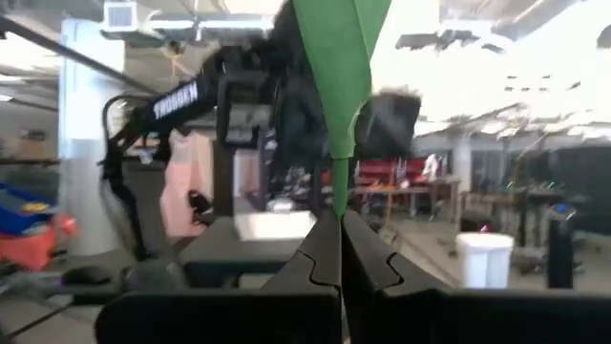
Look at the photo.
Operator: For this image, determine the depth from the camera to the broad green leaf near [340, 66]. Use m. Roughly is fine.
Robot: 0.1 meters
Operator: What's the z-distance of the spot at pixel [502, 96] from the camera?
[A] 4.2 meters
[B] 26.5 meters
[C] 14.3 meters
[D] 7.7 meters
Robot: A
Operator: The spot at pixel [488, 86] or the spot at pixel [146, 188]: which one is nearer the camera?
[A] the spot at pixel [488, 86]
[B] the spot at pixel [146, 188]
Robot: B
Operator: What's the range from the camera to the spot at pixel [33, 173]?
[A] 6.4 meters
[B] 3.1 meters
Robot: B
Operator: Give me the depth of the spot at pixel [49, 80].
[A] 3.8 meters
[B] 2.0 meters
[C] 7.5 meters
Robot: A
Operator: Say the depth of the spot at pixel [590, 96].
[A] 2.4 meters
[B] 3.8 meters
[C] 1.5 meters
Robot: B
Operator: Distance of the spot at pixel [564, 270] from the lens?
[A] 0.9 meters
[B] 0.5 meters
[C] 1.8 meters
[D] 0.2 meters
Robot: C
